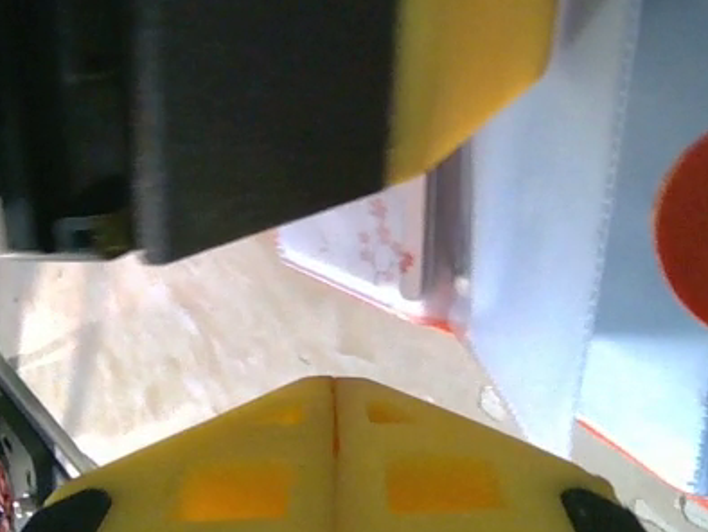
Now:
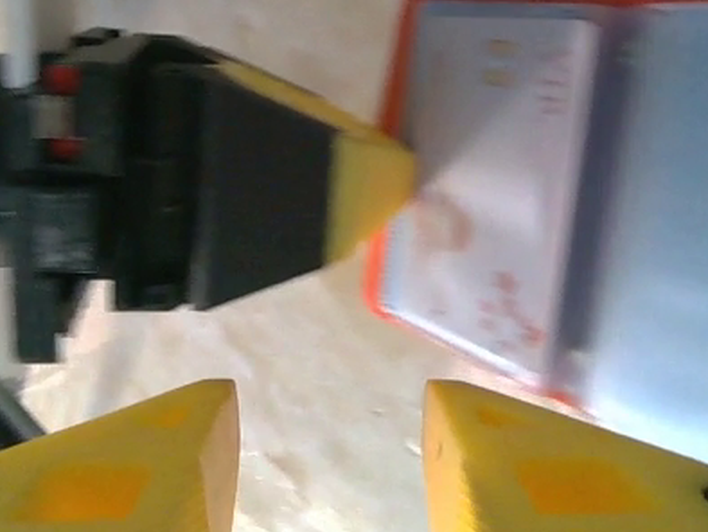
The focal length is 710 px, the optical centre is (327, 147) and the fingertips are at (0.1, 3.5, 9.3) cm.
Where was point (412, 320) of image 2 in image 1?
[301, 262]
